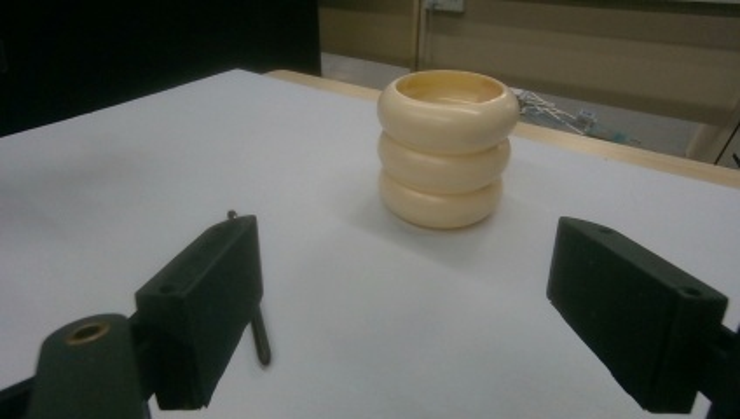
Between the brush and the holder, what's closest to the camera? The brush.
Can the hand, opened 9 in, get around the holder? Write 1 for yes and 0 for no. 1
